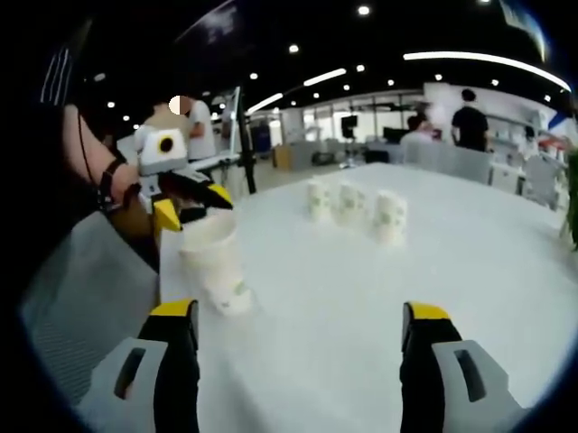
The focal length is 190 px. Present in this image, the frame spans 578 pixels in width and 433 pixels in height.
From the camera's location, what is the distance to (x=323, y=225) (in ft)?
1.34

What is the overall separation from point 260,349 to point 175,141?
0.963ft

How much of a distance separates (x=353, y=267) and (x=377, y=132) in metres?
5.73

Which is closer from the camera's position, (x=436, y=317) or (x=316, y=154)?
(x=436, y=317)

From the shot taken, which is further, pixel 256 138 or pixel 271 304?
pixel 256 138

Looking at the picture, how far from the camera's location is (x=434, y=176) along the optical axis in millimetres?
777

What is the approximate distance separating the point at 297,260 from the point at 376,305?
144mm

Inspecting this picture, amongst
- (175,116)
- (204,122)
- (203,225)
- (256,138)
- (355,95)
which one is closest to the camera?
(203,225)

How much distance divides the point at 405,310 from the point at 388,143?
15.494 feet

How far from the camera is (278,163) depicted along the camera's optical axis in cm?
545.9

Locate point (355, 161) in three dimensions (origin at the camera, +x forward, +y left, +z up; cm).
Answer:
(492.5, -152.8, 156.5)

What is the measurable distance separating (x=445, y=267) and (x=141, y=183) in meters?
0.47

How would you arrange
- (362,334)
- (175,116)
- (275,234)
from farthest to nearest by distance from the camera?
(175,116)
(275,234)
(362,334)

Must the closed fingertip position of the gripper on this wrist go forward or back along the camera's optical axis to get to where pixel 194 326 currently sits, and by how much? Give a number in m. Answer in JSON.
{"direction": "back", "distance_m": 0.049}

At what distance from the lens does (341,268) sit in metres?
0.27

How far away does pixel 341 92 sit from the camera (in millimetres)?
4668

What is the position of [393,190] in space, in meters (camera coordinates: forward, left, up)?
(0.591, -0.318, 0.096)

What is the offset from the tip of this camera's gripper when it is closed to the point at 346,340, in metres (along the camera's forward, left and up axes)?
(0.034, -0.036, -0.067)

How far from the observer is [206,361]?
139 mm

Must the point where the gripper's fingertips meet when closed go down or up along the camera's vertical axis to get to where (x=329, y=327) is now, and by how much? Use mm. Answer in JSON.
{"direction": "down", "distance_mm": 61}

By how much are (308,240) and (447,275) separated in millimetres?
251

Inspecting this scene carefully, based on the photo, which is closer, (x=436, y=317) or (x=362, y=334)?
(x=436, y=317)

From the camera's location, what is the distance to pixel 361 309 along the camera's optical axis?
7.68 inches

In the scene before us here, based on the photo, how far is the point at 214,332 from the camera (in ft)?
0.58

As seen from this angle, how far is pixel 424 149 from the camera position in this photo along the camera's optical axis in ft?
2.92

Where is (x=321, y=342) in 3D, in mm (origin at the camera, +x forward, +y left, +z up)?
(163, -22, -124)

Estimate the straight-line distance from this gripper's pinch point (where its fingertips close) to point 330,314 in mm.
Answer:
90
